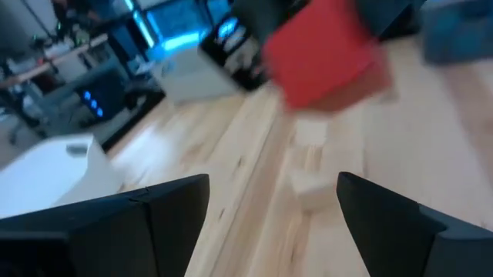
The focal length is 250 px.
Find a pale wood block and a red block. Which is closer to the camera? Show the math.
Pale wood block: at (313, 188), depth ≈ 21.7 cm
Red block: at (326, 64), depth ≈ 7.9 cm
Depths: 7.9 < 21.7
Closer to the camera: red block
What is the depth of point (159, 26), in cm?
439.4
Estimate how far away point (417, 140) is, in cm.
25.8
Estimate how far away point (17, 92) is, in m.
2.785
